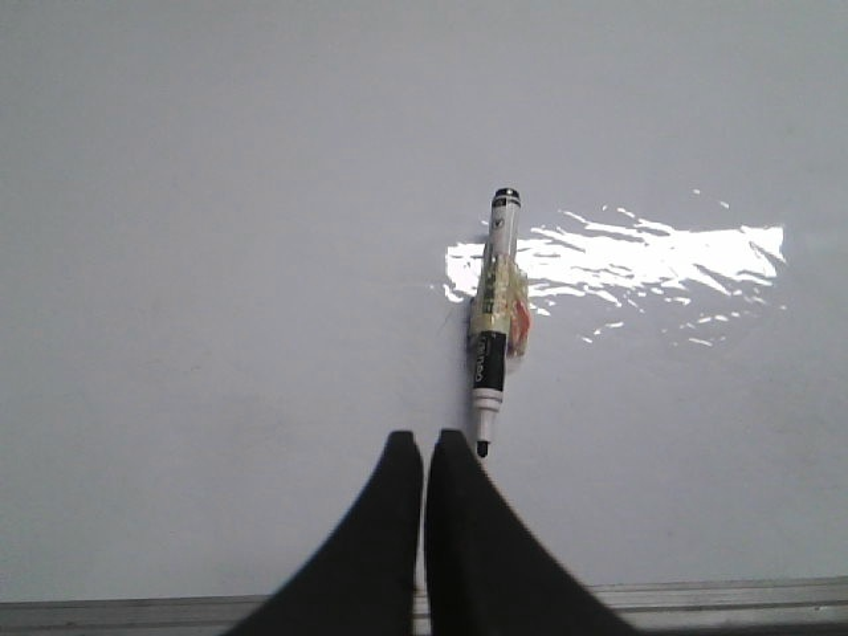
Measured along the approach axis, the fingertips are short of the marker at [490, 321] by 188 mm.
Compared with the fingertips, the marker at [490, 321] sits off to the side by 34 mm to the right.
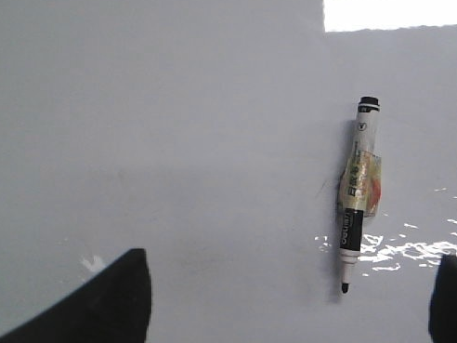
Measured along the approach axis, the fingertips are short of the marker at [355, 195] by 186 mm.
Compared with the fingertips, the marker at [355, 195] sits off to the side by 46 mm to the right.
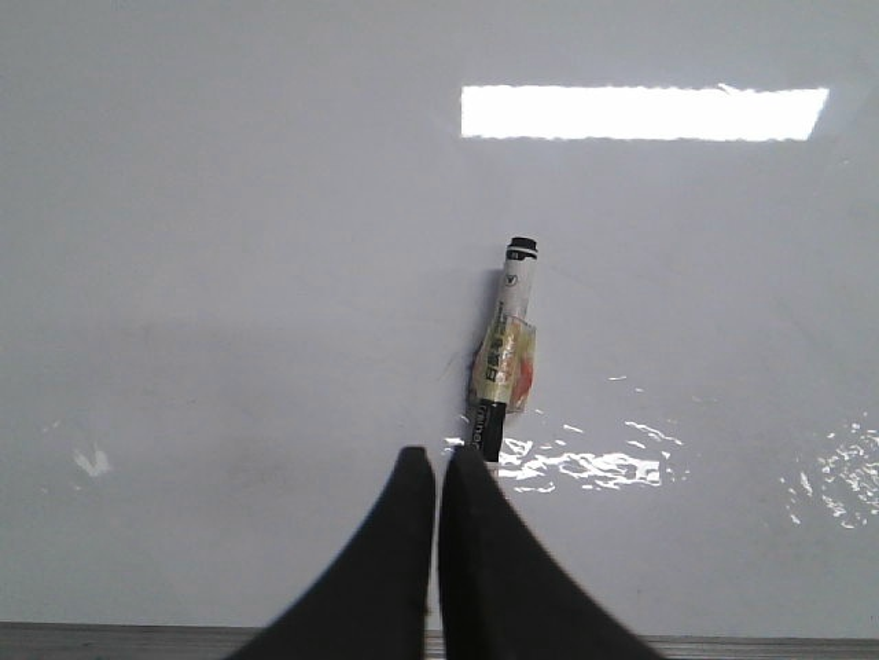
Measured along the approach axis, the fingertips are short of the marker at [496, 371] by 188 mm.
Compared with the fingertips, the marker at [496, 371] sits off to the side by 29 mm to the right.
